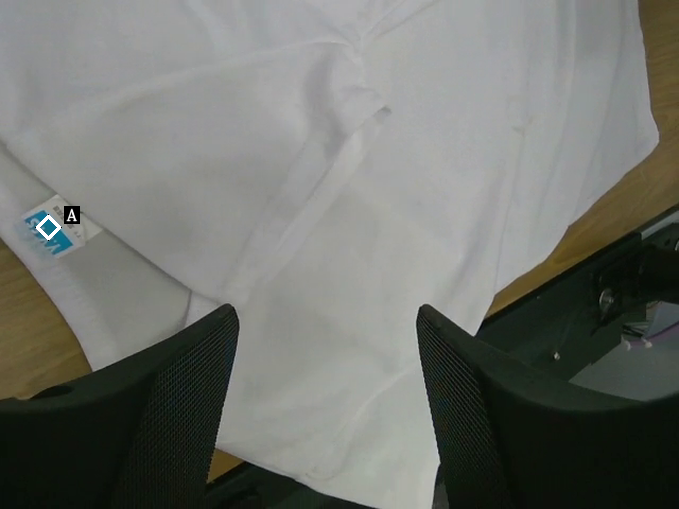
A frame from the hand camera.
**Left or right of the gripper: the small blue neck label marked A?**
Left, that's it.

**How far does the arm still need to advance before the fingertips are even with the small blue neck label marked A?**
57 mm or so.

